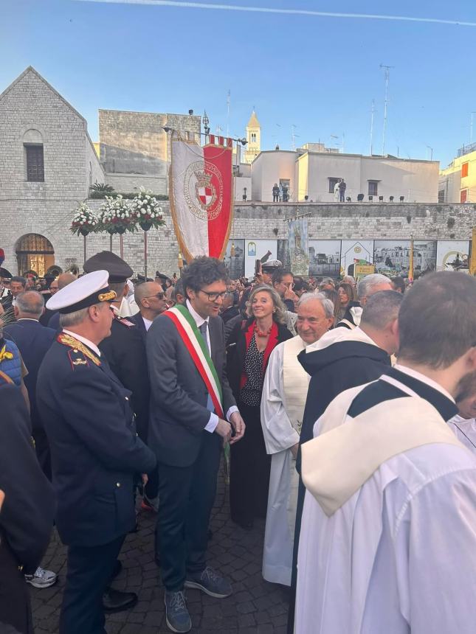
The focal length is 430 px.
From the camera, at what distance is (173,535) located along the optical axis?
2.80 metres

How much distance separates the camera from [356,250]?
954 inches

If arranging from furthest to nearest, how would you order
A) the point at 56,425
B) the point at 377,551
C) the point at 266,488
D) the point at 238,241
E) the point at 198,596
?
1. the point at 238,241
2. the point at 266,488
3. the point at 198,596
4. the point at 56,425
5. the point at 377,551

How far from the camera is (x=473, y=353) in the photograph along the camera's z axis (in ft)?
3.97

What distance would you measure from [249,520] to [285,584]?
0.86 meters

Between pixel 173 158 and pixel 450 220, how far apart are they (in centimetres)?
2428

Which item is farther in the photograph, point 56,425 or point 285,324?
point 285,324

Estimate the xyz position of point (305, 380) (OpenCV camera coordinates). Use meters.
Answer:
(0.48, 0.45, 3.12)

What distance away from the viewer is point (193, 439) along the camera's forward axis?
113 inches

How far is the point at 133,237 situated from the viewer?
24.0 metres

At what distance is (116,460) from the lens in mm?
2242

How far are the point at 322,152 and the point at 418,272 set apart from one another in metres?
15.6

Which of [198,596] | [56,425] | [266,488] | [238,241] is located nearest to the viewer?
[56,425]

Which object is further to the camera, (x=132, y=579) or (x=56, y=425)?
(x=132, y=579)

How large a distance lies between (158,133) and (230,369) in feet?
108

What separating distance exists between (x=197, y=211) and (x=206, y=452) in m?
3.72

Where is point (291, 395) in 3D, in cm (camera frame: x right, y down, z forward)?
(39, 57, 316)

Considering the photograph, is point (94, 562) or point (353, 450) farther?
point (94, 562)

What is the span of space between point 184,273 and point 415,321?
2.19m

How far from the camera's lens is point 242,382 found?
400cm

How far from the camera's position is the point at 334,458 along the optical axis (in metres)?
1.13

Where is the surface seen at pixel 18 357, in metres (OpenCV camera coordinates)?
(-1.19, 0.22, 2.34)

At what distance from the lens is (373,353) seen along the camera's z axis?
210 cm
